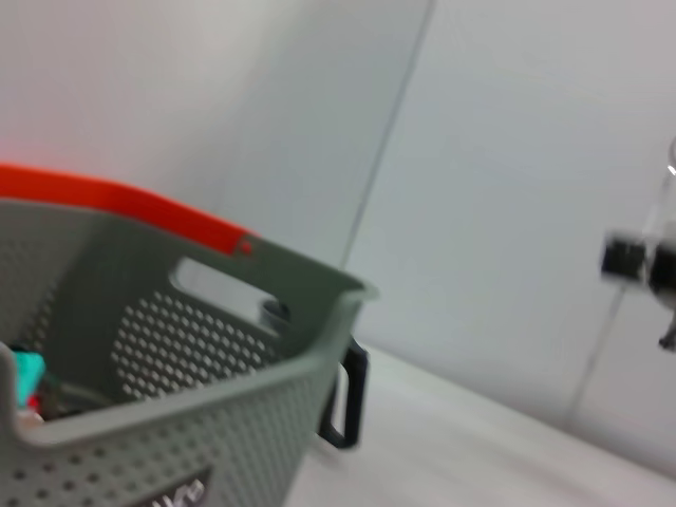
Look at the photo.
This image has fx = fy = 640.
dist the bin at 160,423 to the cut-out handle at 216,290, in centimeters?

Around 47.4 centimeters.

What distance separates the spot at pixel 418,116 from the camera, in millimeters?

That's 932 millimeters.

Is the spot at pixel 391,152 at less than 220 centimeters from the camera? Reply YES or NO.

YES.

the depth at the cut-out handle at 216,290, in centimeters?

That's 71.8 centimeters.

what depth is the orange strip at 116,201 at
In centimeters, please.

Approximately 49.9 centimeters.

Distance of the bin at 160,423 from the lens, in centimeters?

Roughly 24.9 centimeters.

